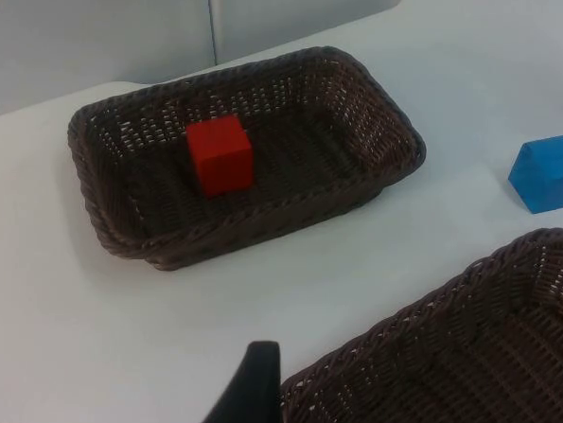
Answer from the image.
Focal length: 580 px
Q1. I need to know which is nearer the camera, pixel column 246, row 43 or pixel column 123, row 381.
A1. pixel column 123, row 381

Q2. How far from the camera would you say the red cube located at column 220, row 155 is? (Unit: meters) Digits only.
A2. 0.508

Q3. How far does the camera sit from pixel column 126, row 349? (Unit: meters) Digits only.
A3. 0.464

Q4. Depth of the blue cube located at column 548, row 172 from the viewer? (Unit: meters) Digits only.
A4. 0.525

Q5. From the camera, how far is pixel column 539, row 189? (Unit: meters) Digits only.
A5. 0.536

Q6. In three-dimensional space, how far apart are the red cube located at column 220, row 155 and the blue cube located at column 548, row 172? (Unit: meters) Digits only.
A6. 0.293

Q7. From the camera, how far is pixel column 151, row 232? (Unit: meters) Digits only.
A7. 0.519

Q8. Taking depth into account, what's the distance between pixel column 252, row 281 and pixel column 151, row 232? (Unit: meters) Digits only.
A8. 0.101

